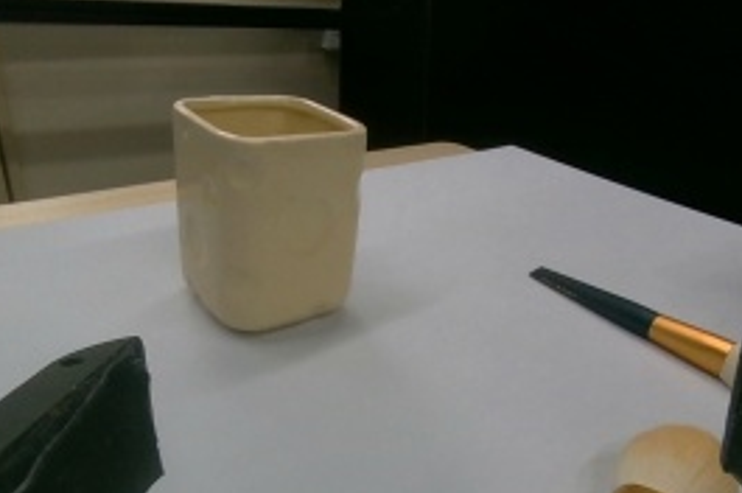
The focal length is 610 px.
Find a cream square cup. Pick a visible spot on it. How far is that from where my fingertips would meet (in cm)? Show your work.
Where the fingertips would meet: pixel (430, 359), depth ≈ 11.4 cm
Cream square cup: pixel (267, 149), depth ≈ 27.5 cm
Ahead = object depth − fingertip depth = 27.5 − 11.4 = 16.1 cm
Right of the fingertips ≈ -6.0 cm
Down from the fingertips ≈ -8.4 cm
Distance = √(ahead² + right² + down²) = √(16.1² + (-6.0)² + (-8.4)²) = 19.1 cm
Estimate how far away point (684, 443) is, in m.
0.242
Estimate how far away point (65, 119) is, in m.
1.380
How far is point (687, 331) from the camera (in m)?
0.355
